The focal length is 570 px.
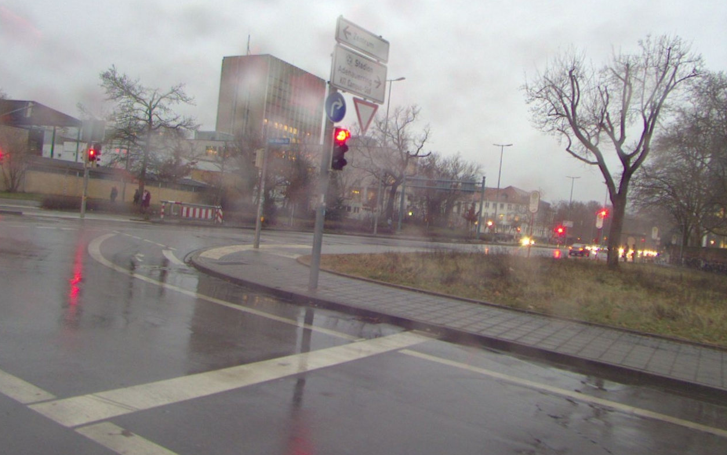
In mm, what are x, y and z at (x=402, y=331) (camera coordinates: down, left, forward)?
(1562, -605, 8919)

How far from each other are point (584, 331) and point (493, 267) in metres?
6.10

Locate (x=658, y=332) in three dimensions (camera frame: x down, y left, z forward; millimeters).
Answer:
(1797, -5278, 10157)

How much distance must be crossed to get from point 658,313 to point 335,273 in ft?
23.5

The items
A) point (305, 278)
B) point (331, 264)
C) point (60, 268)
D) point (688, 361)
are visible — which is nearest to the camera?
point (688, 361)

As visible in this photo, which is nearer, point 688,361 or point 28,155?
point 688,361

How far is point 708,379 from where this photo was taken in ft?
24.3

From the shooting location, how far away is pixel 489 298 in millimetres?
12207

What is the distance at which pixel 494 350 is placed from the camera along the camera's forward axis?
837 cm

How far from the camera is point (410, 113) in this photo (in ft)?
39.2

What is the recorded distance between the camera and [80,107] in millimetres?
50936

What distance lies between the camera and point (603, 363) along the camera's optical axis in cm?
779

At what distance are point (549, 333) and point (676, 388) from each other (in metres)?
2.32

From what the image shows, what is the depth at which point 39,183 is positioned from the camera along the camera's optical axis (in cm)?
5599

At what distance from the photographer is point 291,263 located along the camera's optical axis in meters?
15.6

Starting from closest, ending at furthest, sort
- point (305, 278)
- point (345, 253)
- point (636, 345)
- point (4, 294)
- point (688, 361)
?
1. point (4, 294)
2. point (688, 361)
3. point (636, 345)
4. point (305, 278)
5. point (345, 253)

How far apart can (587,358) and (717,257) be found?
2059 inches

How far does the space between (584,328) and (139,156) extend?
4727 centimetres

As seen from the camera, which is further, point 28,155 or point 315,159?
point 28,155

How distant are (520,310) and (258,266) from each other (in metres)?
6.54

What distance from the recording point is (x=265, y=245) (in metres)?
19.8

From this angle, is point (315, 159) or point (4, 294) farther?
point (315, 159)

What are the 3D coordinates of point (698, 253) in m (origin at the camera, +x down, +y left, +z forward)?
(2.49, -33.90, 57.37)
